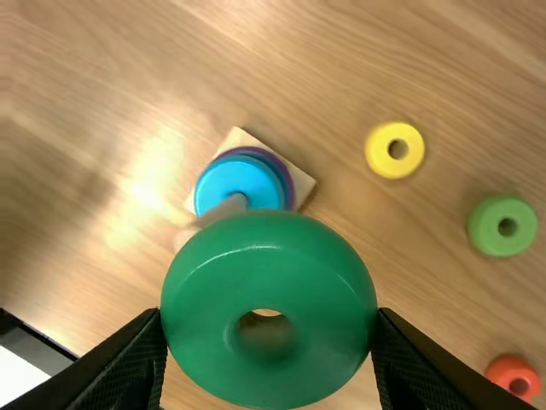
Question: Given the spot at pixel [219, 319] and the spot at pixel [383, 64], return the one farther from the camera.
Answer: The spot at pixel [383, 64]

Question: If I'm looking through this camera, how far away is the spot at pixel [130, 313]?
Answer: Approx. 32.6 cm

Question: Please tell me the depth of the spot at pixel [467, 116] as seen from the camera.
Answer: Approx. 28.2 cm

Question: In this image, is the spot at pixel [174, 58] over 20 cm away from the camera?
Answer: Yes

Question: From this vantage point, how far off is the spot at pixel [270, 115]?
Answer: Approx. 29.2 cm

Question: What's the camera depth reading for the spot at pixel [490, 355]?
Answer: Approx. 31.2 cm

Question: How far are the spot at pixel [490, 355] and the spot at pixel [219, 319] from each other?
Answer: Approx. 33.6 cm

